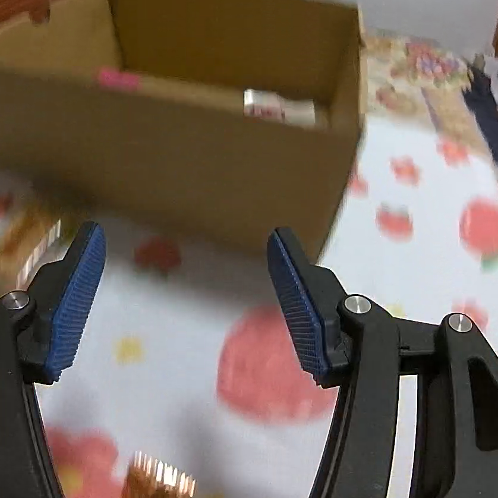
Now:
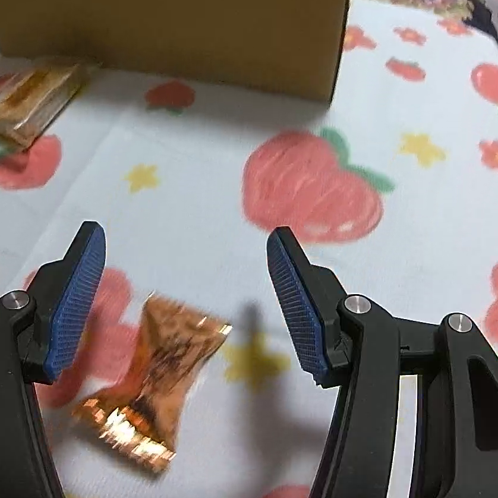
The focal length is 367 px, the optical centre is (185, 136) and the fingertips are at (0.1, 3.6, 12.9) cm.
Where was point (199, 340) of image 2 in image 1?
[173, 493]
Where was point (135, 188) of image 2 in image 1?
[123, 361]
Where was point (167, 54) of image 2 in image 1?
[160, 206]
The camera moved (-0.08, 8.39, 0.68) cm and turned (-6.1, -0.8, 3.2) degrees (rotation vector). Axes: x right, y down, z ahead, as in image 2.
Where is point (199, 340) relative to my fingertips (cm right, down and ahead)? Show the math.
Match in image 1: (173, 493)
Lens distortion: too large to triangulate
Depth ≈ 11.8 cm
Right of the camera ≈ 0.5 cm
Down from the camera ≈ 7.4 cm
From the fingertips = (right, down, depth) - fingertips = (0.5, 7.4, 11.8) - (0.1, 3.6, 12.9) = (0.4, 3.8, -1.1) cm
Would the fingertips close on that exact spot? no
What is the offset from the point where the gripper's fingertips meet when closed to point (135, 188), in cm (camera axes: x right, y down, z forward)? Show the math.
Match in image 1: (123, 361)
Lens distortion: too large to triangulate
Depth ≈ 18.9 cm
Right of the camera = (x - centre x) * depth / focal length = (135 - 185) * 18.9 / 367 = -2.6 cm
Down from the camera = (y - centre y) * depth / focal length = (188 - 136) * 18.9 / 367 = 2.7 cm
From the fingertips = (right, down, depth) - fingertips = (-2.6, 2.7, 18.9) - (0.1, 3.6, 12.9) = (-2.7, -0.9, 6.0) cm
Would the fingertips close on that exact spot? no
